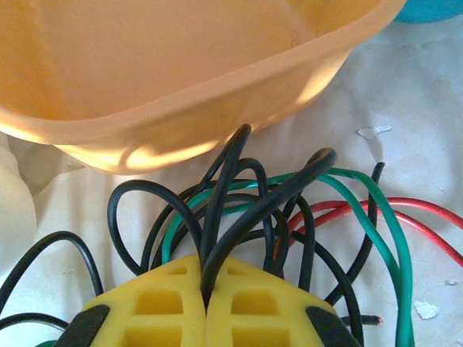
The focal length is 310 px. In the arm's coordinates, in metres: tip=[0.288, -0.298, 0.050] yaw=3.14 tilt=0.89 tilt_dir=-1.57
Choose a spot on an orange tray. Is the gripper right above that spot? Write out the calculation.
Orange tray: pixel (154, 70)
Going straight down, the gripper lands at: (206, 273)
Error right in the picture ≈ -0.028 m
Error up in the picture ≈ 0.106 m
Picture right, in the arm's axes = (cos(yaw), sin(yaw)) = (cos(3.14), sin(3.14)) = (-1.000, 0.002)
Picture up, in the arm's axes = (-sin(yaw), cos(yaw)) = (-0.002, -1.000)
Move = error right × picture right + error up × picture up = -0.028 × (-1.000, 0.002) + 0.106 × (-0.002, -1.000) = (0.028, -0.106) m
Target = tip + move = (0.288, -0.298) + (0.028, -0.106) = (0.316, -0.404) m
Distance to move = √(0.028² + (-0.106)²) = 0.110 m
Lined up (within 0.02 m)? 0.110 ≥ 0.02, so no
